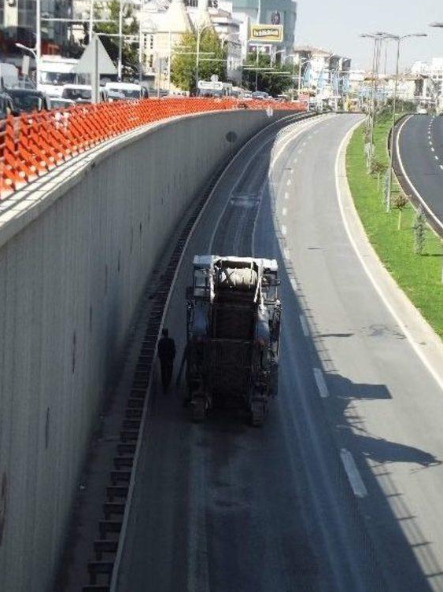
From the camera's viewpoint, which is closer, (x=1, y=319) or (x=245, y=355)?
(x=1, y=319)

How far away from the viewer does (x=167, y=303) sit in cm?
3668

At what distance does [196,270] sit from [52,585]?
41.1ft

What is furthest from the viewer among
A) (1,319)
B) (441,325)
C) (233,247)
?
(233,247)

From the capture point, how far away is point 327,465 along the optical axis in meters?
24.0

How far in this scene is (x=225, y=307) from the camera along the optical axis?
26.6 metres

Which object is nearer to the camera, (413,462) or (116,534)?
(116,534)

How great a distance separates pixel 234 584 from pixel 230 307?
30.6 ft

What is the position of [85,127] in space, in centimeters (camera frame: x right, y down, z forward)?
(-282, -349, 2531)

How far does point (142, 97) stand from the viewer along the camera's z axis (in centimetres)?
6770

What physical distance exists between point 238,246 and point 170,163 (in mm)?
5388

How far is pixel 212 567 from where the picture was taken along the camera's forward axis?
1884 centimetres

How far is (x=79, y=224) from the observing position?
19733 mm

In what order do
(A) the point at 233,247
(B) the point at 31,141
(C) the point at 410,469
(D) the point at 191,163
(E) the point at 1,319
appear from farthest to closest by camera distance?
(D) the point at 191,163, (A) the point at 233,247, (C) the point at 410,469, (B) the point at 31,141, (E) the point at 1,319

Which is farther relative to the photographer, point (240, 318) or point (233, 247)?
point (233, 247)

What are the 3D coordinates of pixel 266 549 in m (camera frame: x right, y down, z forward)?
(0.72, 4.10, 19.64)

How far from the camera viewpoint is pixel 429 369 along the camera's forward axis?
32733mm

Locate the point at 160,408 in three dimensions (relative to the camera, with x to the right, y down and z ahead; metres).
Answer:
(-1.37, 2.54, 27.55)

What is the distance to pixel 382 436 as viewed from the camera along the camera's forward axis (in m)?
26.2

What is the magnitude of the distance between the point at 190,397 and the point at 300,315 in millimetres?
12566

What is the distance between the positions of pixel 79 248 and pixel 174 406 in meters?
8.87

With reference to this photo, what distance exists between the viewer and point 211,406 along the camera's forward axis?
88.8ft

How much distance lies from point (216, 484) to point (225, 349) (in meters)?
4.10
